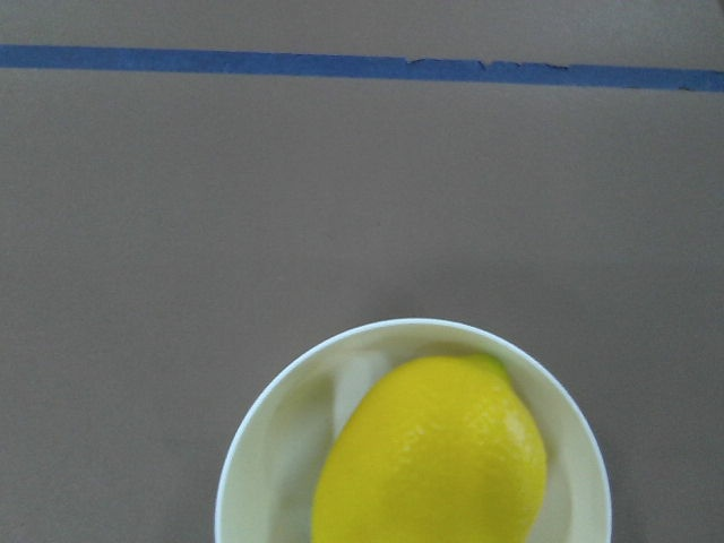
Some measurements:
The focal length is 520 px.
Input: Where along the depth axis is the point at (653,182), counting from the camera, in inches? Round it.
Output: 9 in
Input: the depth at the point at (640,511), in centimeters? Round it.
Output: 21 cm
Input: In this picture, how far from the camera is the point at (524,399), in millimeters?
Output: 187 mm
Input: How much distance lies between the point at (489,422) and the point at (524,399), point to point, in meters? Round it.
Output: 0.03 m
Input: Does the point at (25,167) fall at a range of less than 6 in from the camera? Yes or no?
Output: no
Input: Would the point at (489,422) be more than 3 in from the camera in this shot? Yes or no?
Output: yes
